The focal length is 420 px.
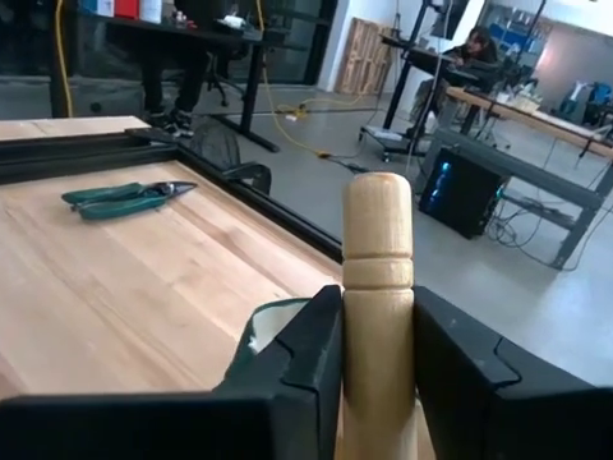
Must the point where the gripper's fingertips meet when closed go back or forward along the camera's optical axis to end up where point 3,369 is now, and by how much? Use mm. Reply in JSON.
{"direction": "forward", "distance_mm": 193}

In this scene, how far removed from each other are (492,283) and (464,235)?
0.588m

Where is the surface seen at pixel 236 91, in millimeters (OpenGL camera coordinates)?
(-722, 1468, -4465)

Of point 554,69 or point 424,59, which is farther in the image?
point 554,69

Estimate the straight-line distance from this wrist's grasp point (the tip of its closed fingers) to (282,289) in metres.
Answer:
0.342

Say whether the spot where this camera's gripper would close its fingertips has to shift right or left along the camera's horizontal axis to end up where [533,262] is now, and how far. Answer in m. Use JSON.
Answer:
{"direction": "right", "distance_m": 1.587}

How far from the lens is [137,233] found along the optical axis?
47.2cm

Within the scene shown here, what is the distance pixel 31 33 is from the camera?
311.5 cm

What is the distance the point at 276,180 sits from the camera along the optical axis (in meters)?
2.944

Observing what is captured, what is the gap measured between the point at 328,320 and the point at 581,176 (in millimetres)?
3596

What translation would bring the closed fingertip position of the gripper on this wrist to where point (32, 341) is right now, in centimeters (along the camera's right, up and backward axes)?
(-22.2, -6.5, -21.7)

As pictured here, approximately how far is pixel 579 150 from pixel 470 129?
84.8 cm

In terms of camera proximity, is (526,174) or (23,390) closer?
(23,390)

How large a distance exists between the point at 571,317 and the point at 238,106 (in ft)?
10.853

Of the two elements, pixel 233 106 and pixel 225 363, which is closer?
pixel 225 363

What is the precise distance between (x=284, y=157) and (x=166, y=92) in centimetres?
97.3

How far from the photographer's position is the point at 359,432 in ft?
0.305

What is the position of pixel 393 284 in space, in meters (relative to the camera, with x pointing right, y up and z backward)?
(0.020, -0.012, -0.093)

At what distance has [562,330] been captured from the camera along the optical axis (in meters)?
2.140

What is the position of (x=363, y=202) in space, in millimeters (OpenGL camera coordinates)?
(14, 7, -100)

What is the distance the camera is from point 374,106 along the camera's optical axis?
571.7cm

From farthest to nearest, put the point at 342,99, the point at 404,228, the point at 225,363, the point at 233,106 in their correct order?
the point at 342,99
the point at 233,106
the point at 225,363
the point at 404,228

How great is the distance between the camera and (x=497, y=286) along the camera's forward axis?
7.857 feet

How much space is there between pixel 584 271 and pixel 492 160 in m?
1.088

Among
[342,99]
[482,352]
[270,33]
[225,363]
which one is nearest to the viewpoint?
[482,352]

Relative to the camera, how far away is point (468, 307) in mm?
2123

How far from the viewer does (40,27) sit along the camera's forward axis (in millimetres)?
3121
